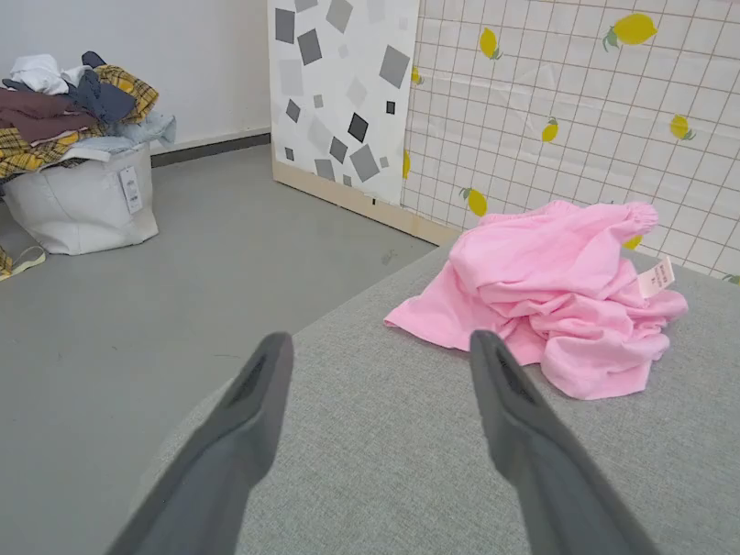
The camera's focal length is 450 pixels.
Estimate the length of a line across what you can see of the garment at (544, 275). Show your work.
Actual span ≈ 17.0 cm
Endpoints: (457, 242), (667, 322)
Span in pixels = √((667 − 457)² + (322 − 242)²) = 225 px
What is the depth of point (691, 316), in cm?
37.7
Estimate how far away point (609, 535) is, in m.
0.06
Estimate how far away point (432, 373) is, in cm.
31.7
